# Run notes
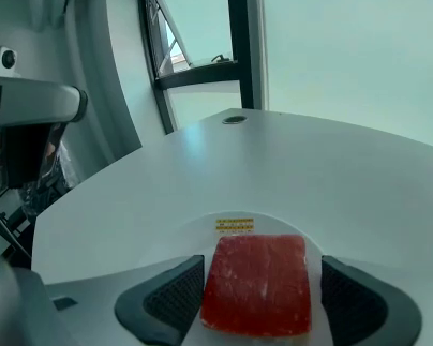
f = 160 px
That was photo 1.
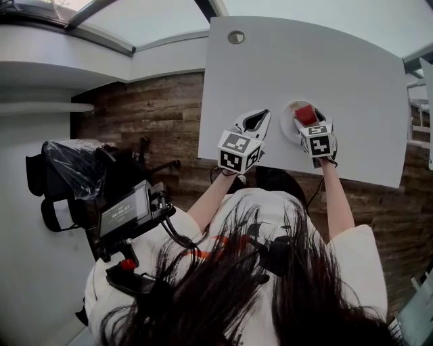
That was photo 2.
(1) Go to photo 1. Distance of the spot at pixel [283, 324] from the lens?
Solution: 2.2 inches.
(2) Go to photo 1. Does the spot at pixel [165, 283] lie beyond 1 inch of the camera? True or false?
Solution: True.
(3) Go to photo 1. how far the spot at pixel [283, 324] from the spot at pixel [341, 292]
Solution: 1.3 inches.
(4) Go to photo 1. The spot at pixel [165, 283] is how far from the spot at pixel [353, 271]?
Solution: 3.3 inches.
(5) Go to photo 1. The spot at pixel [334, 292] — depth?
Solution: 2.2 inches.
